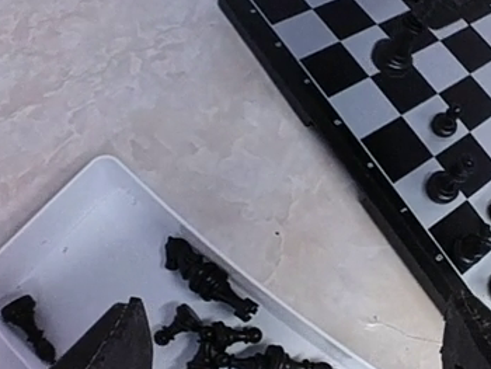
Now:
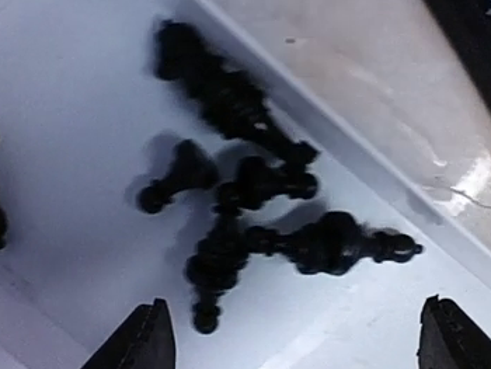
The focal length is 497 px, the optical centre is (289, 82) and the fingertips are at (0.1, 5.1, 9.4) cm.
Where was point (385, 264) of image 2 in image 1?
out of view
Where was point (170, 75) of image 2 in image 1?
[171, 267]
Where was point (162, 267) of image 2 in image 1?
out of view
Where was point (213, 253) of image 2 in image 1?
[195, 364]
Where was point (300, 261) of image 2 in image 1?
out of view
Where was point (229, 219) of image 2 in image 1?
[205, 346]
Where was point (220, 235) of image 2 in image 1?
[200, 355]
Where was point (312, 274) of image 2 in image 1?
out of view
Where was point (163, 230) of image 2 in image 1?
[167, 357]
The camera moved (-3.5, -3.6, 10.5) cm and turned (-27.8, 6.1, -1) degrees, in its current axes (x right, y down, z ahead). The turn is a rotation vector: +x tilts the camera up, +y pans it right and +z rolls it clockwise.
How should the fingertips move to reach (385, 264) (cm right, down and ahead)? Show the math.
Match in image 1: out of view, so can't triangulate
Depth ≈ 15.5 cm
Right of the camera ≈ 3.2 cm
Down from the camera ≈ 6.0 cm
Offset = (right, down, depth) - fingertips = (3.2, 6.0, 15.5) - (0.1, 5.1, 9.4) = (3.1, 0.9, 6.1) cm
If I closed now, would that point be between the fingertips? no
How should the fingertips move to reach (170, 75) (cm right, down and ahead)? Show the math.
Match in image 1: (171, 267)
Lens distortion: too large to triangulate
Depth ≈ 14.1 cm
Right of the camera = (x - centre x) · depth / focal length = (170 - 289) · 14.1 / 497 = -3.4 cm
Down from the camera = (y - centre y) · depth / focal length = (75 - 82) · 14.1 / 497 = -0.2 cm
Offset = (right, down, depth) - fingertips = (-3.4, -0.2, 14.1) - (0.1, 5.1, 9.4) = (-3.5, -5.3, 4.7) cm
If I closed now, would that point be between the fingertips? no
